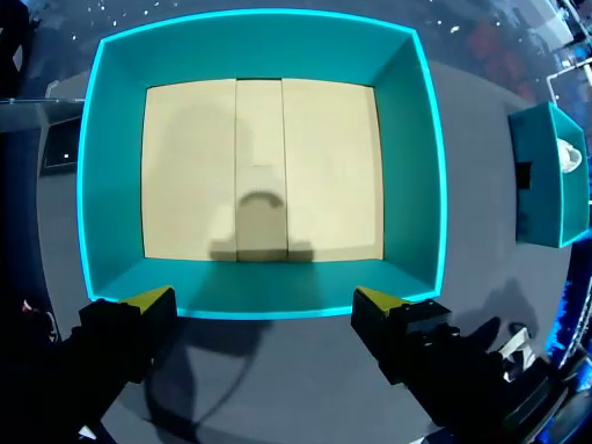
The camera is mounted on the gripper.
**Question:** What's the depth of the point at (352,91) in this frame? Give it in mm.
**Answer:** Around 324 mm.

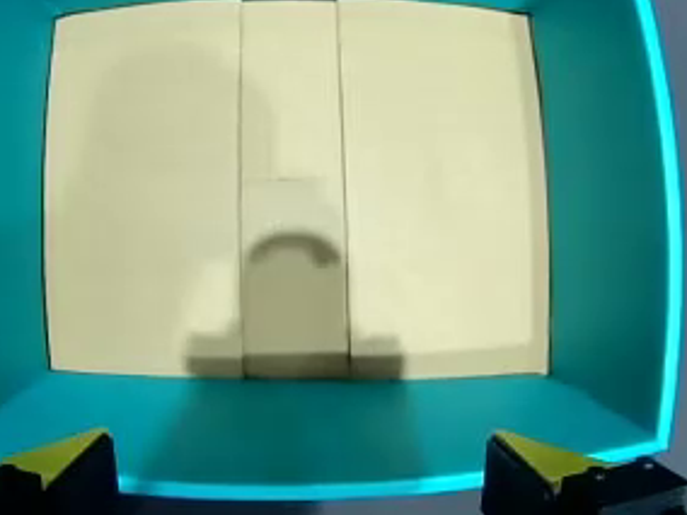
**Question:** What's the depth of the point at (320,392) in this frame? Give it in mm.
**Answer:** Around 306 mm.

